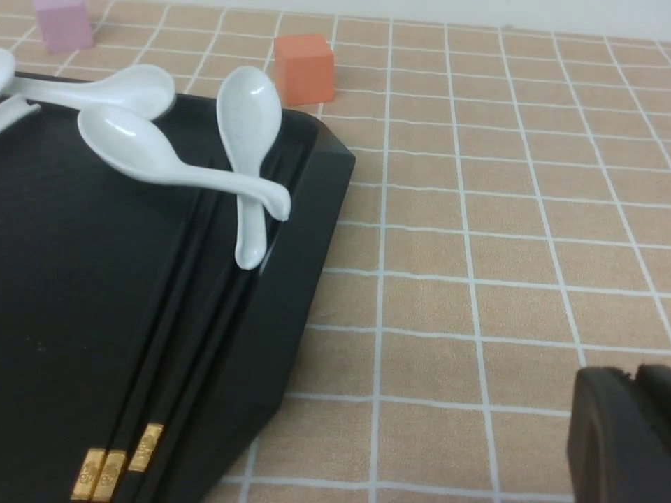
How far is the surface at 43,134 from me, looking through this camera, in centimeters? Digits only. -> 38.6
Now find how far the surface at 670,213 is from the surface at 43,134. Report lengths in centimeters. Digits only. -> 37.6
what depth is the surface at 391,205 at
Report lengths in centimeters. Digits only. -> 37.0
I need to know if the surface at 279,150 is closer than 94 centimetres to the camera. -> yes
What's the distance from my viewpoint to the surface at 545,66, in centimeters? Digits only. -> 50.3
